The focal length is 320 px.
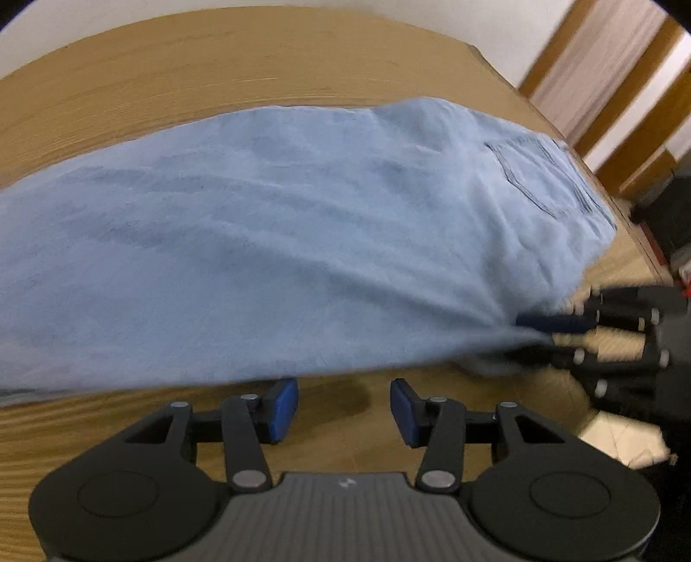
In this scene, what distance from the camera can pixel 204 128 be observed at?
19.4cm

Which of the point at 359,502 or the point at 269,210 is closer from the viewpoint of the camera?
the point at 359,502

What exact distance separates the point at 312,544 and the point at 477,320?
174 millimetres

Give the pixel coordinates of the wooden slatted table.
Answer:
(173, 65)

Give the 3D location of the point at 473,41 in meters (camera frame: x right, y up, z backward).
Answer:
(0.340, 0.681, -0.621)

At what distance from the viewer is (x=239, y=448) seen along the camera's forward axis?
0.221 feet

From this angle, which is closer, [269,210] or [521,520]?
[521,520]

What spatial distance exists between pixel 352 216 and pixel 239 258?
74 millimetres

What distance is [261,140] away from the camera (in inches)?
8.01

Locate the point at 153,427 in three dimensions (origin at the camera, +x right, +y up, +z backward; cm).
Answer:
(-5.6, -3.9, -7.4)

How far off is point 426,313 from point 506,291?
0.230ft

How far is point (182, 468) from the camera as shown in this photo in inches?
2.16

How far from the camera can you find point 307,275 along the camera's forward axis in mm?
170

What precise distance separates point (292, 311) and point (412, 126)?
203 millimetres

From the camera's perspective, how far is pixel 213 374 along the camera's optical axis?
14.0 centimetres

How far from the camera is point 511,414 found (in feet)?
0.27

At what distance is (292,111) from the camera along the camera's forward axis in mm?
218

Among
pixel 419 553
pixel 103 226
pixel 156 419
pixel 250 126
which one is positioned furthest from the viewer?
pixel 250 126
